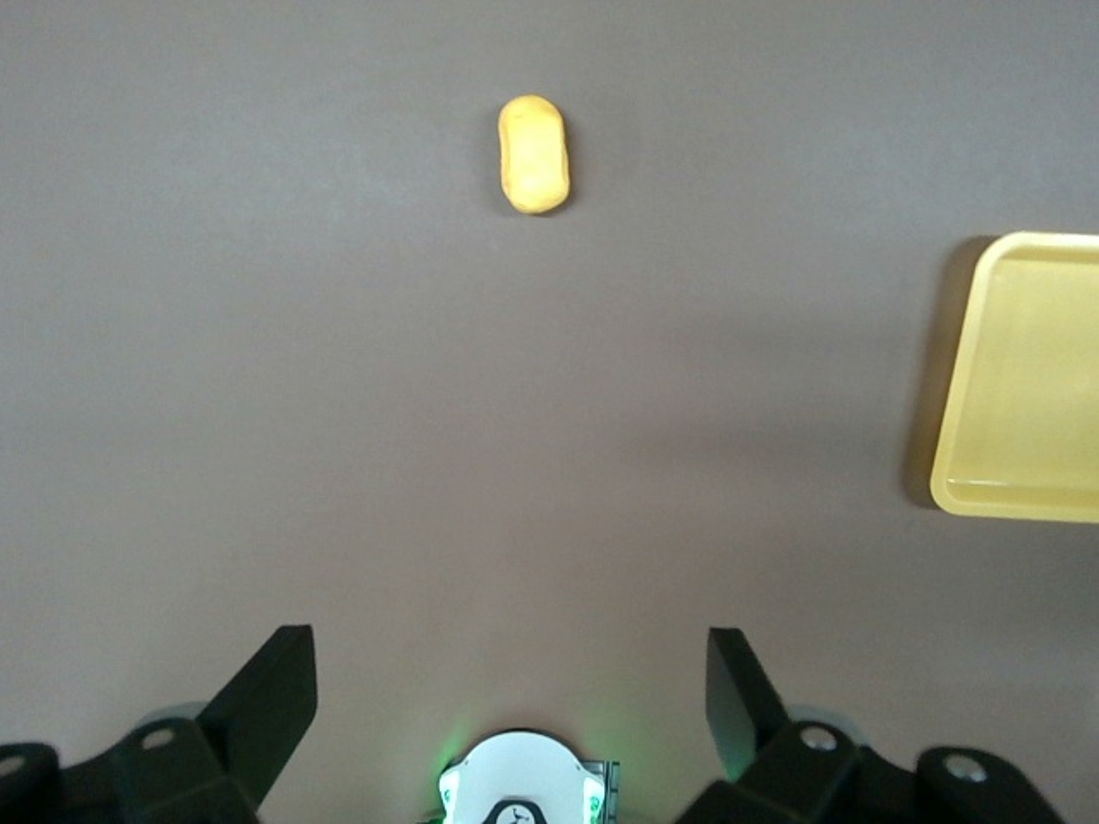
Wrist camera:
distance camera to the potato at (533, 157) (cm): 52.6
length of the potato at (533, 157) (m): 0.092
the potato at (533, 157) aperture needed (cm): 5.5
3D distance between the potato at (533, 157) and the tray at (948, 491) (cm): 49.0
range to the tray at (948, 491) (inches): 24.7
